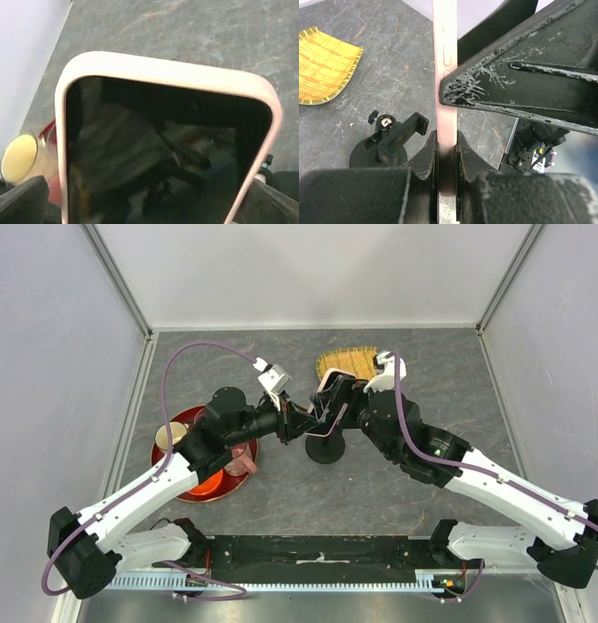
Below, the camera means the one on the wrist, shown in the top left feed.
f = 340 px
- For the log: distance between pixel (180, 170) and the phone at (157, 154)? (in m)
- 0.012 m.
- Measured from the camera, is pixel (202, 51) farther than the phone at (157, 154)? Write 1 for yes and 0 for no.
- 1
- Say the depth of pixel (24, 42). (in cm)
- 82.9 cm.
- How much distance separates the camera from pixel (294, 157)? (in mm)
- 428 mm.
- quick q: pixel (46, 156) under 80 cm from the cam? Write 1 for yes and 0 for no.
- 1
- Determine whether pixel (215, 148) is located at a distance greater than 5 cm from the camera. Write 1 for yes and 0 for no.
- 1
